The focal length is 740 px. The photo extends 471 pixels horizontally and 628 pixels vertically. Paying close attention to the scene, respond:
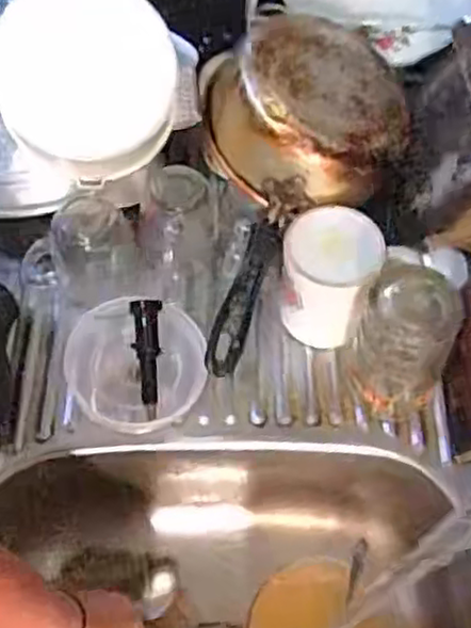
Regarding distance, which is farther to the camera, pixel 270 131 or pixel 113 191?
pixel 113 191

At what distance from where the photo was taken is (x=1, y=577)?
0.45 meters

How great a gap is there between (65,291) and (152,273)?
0.267 feet

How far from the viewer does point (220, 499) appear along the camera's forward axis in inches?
27.52

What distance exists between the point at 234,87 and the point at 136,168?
0.12m

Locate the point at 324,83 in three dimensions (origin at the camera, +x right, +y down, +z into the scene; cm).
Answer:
(7.3, -18.8, 59.9)

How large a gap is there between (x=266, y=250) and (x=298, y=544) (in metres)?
0.28

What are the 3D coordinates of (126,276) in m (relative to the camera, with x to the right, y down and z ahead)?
(-0.101, -0.035, 0.688)

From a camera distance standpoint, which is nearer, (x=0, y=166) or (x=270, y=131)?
(x=270, y=131)

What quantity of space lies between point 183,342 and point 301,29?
0.29m

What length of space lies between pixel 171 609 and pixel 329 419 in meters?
0.23

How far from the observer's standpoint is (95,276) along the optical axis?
68.3 cm

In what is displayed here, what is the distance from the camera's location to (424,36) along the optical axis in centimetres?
72.3

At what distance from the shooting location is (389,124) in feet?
1.99

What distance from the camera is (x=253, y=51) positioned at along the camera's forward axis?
0.61 metres

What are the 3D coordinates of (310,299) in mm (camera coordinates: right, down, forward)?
(62, -13, 611)

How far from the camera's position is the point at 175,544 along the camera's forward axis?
0.69 metres

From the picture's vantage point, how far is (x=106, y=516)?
2.413 feet

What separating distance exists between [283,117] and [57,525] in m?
0.43

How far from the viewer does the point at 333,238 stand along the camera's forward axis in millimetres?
595
